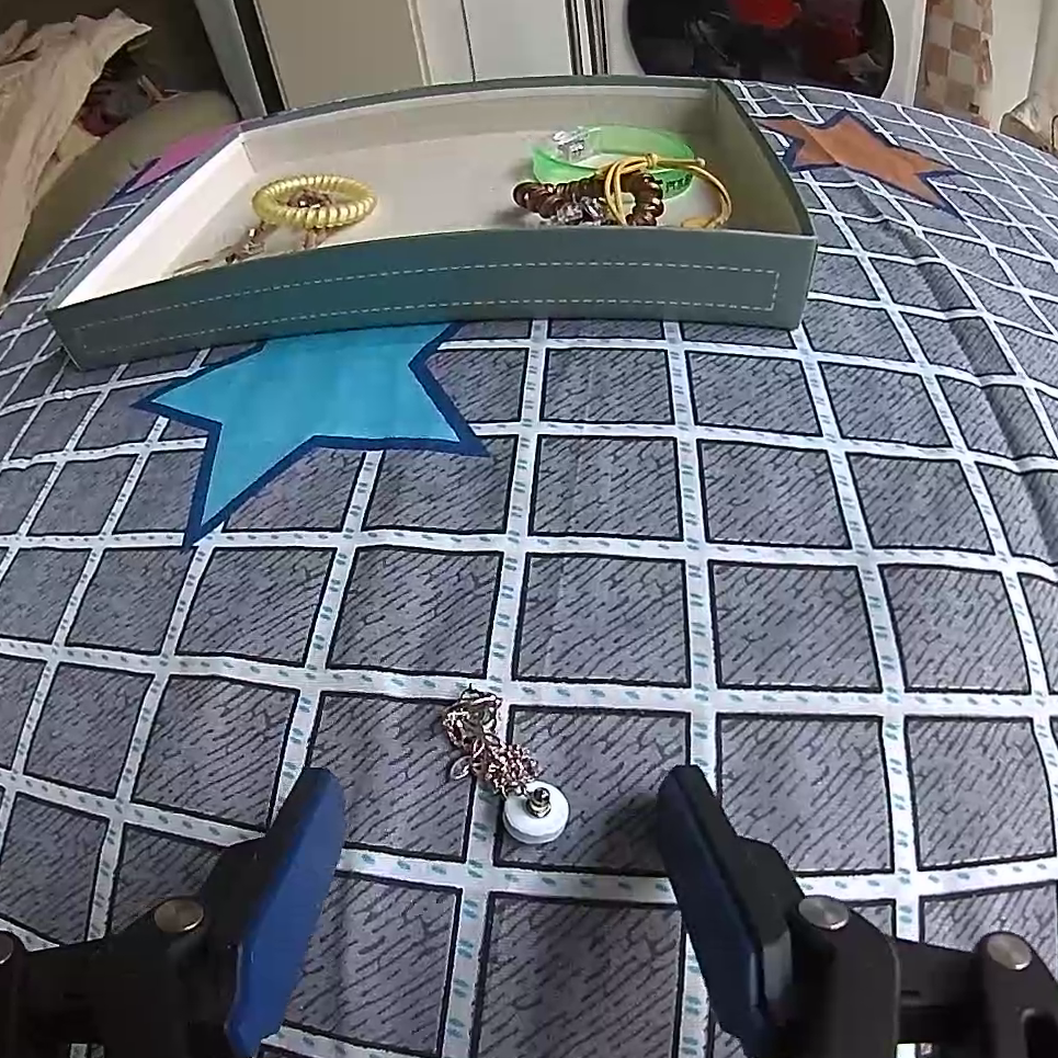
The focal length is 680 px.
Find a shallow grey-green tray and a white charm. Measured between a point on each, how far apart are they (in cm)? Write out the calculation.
Shallow grey-green tray: pixel (445, 247), depth ≈ 18.6 cm
White charm: pixel (524, 826), depth ≈ 12.1 cm
Difference across the image ≈ 15.3 cm
Depth difference = 18.6 − 12.1 = 6.5 cm
Total distance = √(difference across the image² + depth difference²) = √(15.3² + 6.5²) = 16.6 cm
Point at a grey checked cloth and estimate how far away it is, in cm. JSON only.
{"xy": [963, 569], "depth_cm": 14.0}
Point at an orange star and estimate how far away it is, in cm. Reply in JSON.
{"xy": [846, 144], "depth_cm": 29.0}
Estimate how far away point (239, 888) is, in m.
0.076
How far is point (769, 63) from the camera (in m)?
0.836
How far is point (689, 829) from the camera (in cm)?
9.4
